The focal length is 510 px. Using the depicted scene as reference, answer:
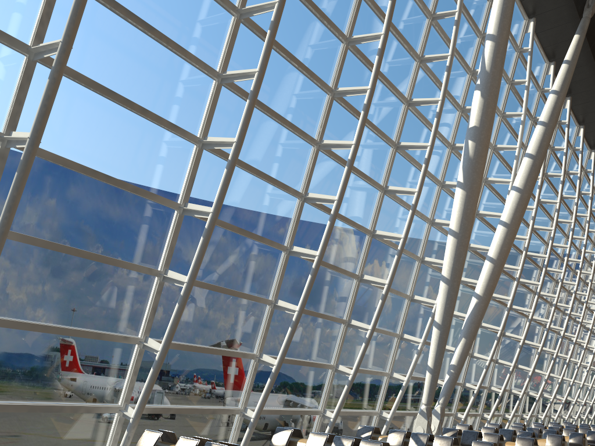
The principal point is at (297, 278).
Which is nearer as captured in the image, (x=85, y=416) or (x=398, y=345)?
(x=85, y=416)

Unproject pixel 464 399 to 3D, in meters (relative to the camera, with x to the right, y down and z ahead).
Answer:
(6.18, 4.49, 18.94)

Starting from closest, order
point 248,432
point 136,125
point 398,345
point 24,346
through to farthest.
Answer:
point 24,346, point 136,125, point 248,432, point 398,345

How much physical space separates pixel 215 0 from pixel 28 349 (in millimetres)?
5970

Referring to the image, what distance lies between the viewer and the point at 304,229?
419 inches

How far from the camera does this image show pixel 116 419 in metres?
8.13

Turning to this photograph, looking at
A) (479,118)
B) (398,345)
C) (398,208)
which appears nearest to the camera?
(479,118)

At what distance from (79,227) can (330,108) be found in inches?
224

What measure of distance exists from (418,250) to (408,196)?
5.50 ft

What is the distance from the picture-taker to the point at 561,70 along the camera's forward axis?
51.1 feet

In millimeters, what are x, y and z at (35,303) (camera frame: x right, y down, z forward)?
(-3523, 335, 6895)

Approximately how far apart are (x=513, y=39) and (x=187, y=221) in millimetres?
13422

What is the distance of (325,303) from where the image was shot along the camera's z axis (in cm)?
1163

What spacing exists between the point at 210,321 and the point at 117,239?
2.37 metres

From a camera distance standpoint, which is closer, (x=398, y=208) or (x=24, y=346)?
(x=24, y=346)

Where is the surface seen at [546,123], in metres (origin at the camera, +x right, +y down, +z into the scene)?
(7.31, -4.56, 15.05)

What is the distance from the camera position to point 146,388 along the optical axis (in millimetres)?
7802

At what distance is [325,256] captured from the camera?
11318 mm

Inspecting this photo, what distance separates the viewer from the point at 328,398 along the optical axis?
40.7 ft

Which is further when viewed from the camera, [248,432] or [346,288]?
[346,288]

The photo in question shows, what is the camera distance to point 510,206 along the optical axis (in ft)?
47.8

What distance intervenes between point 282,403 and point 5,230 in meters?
6.98

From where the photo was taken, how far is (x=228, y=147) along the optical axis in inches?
309
